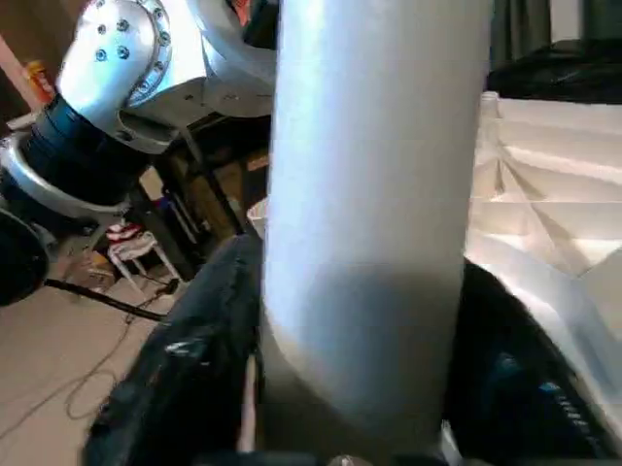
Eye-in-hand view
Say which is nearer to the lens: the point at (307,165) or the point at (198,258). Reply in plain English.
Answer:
Of the point at (307,165) and the point at (198,258), the shallower in depth is the point at (307,165).
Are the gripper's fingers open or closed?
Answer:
The black fingers are apart, with a white object between or in front of them.
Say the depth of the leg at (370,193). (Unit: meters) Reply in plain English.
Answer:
The camera depth at the leg at (370,193) is 0.067 m.
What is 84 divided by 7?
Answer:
Twelve.
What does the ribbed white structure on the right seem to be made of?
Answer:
Molded plastic, it seems.
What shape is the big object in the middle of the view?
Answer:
It is a smooth, upright cylinder.
